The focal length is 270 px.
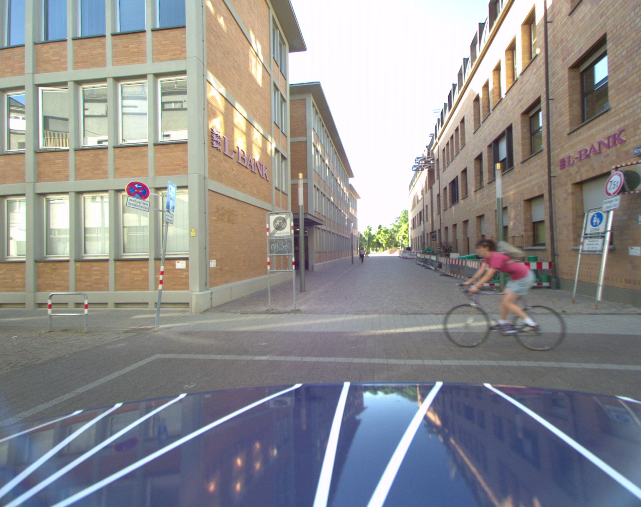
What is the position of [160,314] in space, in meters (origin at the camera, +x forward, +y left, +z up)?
(8.03, 4.32, -1.66)

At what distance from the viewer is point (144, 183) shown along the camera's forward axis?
8032 millimetres

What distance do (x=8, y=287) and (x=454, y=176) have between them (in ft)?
82.2

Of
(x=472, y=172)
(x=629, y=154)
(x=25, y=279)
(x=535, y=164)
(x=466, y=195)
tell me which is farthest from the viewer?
(x=466, y=195)

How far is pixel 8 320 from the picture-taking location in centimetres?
837

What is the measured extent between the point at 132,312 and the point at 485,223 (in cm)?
1682

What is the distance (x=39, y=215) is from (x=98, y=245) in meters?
2.11

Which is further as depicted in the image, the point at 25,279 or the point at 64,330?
the point at 25,279

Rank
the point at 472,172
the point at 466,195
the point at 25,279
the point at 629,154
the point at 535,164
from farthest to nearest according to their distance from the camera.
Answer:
the point at 466,195, the point at 472,172, the point at 535,164, the point at 25,279, the point at 629,154

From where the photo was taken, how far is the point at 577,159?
300 inches

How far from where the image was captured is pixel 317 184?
72.6 feet

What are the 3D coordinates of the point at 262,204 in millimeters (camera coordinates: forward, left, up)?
(11916, 2386, 2096)

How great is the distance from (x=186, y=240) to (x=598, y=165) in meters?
11.6

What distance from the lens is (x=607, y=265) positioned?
5748 mm

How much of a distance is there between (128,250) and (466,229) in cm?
1995

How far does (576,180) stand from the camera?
302 inches

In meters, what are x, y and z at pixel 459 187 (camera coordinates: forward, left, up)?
(20.77, -11.22, 5.28)

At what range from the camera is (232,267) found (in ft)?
31.6

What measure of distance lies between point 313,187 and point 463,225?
1173cm

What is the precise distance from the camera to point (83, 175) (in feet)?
27.9

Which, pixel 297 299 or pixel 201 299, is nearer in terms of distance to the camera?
pixel 201 299

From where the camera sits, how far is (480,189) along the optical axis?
16.5 m

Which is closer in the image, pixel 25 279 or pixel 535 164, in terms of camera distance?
pixel 25 279
